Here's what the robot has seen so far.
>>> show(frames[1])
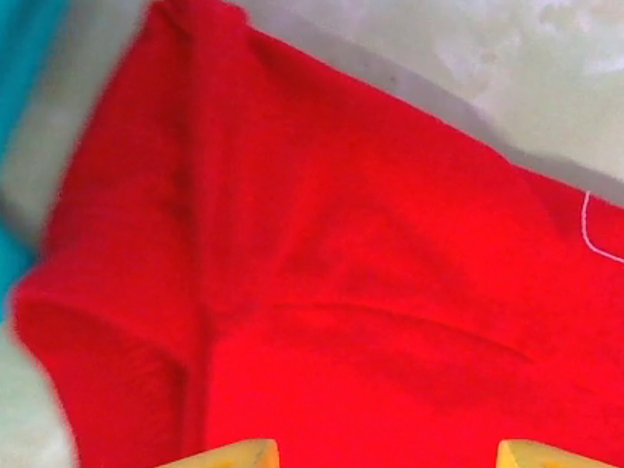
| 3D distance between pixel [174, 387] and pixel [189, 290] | 0.028 m |
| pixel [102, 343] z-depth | 0.150 m |
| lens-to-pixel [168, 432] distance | 0.155 m |
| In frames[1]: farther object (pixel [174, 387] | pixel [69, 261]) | pixel [174, 387] |
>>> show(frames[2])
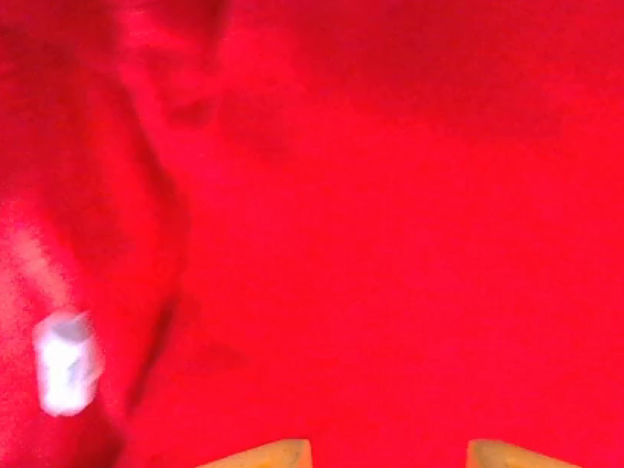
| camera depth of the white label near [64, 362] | 0.158 m |
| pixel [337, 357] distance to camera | 0.163 m |
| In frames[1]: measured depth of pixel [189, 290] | 0.142 m |
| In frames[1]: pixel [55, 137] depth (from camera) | 0.152 m |
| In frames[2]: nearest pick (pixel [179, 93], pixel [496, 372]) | pixel [179, 93] |
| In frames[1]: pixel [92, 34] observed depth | 0.151 m |
